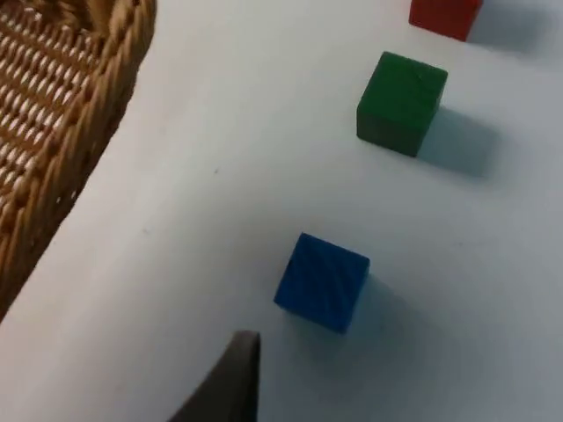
Input: With y measured downward from the top of the image, whose center has the lower y number, the blue cube at (323, 281) or the green cube at (402, 103)?
A: the green cube
B: the blue cube
Output: A
Input: To centre the green cube at (402, 103) in a zoomed-in view, which direction should the image itself be dragged, right or left?
A: left
B: right
Output: A
Input: If you swept your eyes up from the bottom edge of the picture, which of the green cube at (402, 103) or the blue cube at (323, 281) would you come to first?
A: the blue cube
B: the green cube
Output: A
Input: Is the green cube at (402, 103) farther from the left or right edge of the photo?
A: left
B: right
Output: A
